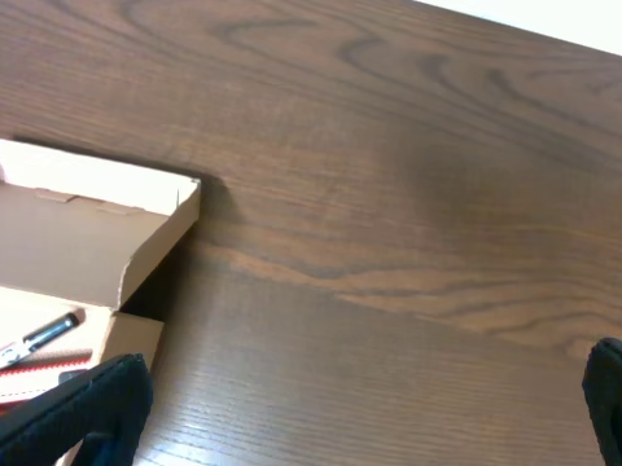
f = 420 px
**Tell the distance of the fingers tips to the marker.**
Around 38.0 cm.

